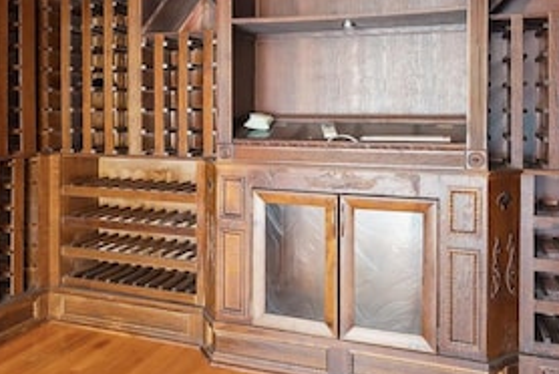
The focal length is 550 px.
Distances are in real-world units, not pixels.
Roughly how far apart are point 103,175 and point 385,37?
2.02m

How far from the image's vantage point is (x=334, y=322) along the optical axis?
266 centimetres

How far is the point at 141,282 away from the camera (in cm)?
328

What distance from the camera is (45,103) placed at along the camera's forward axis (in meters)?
3.26

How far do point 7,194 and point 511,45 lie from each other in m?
2.81

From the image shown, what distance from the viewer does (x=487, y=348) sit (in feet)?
8.06

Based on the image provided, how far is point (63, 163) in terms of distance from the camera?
3366mm

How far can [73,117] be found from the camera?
131 inches

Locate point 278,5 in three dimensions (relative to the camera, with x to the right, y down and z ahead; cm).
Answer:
(-1, -102, 296)

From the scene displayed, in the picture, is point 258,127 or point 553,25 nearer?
point 553,25

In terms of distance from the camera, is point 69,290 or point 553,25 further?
point 69,290

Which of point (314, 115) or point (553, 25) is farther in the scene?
point (314, 115)

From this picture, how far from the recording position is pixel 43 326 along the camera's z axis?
3.37m

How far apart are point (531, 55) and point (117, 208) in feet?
8.40

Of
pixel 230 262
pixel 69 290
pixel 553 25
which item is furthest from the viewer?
pixel 69 290

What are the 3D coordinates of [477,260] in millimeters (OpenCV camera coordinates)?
(848, 299, 2428)

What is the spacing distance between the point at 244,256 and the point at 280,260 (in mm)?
180

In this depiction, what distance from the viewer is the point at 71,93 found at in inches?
130

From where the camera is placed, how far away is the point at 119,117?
10.6ft

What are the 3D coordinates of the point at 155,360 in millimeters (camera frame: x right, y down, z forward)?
(-629, 861, 2959)

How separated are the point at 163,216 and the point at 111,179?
0.46 meters

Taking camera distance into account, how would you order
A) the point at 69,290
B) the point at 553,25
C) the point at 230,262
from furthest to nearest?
1. the point at 69,290
2. the point at 230,262
3. the point at 553,25

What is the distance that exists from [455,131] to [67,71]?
2272mm
